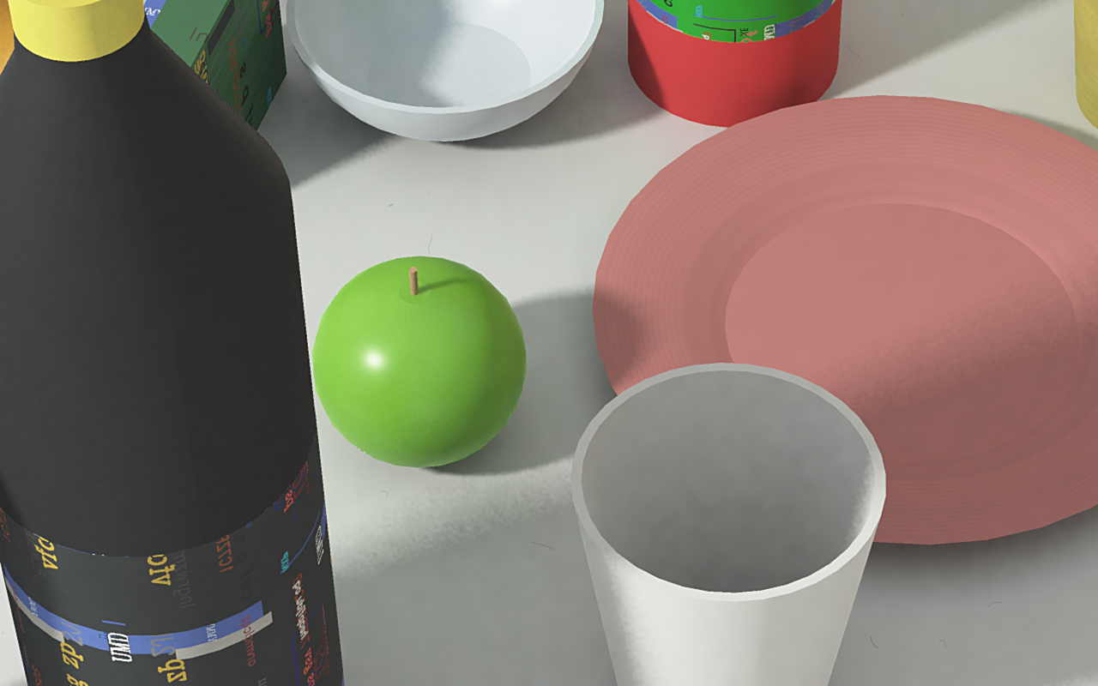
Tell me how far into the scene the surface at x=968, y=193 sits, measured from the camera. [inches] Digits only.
44
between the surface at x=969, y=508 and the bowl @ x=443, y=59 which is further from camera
bowl @ x=443, y=59
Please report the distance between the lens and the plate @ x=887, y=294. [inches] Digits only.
42
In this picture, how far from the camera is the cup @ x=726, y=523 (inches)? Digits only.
38
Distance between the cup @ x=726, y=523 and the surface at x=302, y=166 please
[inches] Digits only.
10
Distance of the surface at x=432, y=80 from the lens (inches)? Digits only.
46
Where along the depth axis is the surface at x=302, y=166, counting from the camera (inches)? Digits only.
45
